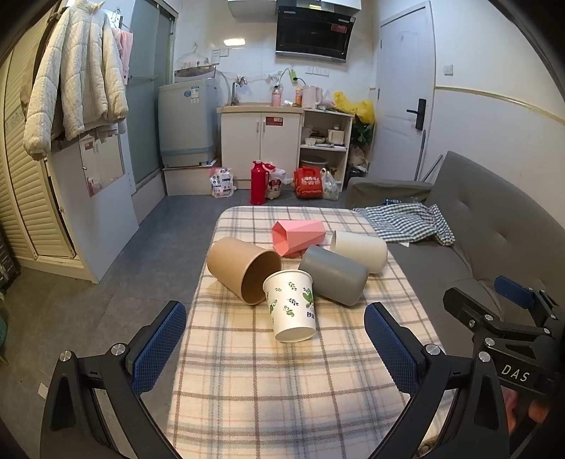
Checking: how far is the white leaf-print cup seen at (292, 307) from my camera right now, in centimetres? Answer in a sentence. The depth of the white leaf-print cup seen at (292, 307) is 26.0 cm.
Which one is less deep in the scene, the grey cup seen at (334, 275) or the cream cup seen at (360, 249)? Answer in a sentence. Of the cream cup seen at (360, 249) and the grey cup seen at (334, 275), the one nearer the lens is the grey cup.
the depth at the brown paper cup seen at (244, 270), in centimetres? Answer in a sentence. The estimated depth of the brown paper cup seen at (244, 270) from the camera is 28.1 cm.
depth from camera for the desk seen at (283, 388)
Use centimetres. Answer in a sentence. The z-distance from the camera to the desk seen at (283, 388) is 22.0 cm.
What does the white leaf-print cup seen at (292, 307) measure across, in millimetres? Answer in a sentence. The breadth of the white leaf-print cup seen at (292, 307) is about 59 mm.
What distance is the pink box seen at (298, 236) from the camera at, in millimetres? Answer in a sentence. The distance between the lens and the pink box seen at (298, 236) is 409 mm.
